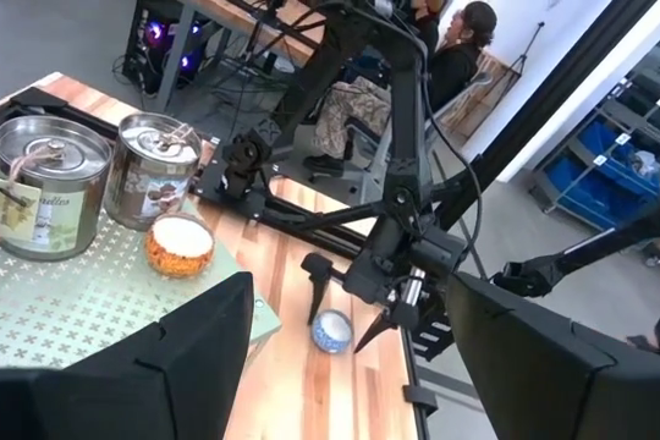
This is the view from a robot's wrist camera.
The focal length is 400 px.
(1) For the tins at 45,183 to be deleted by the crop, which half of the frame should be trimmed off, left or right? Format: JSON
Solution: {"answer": "left"}
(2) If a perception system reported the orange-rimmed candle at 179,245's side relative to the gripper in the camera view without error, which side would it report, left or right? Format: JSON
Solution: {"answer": "left"}
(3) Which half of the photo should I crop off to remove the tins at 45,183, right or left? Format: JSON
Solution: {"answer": "left"}
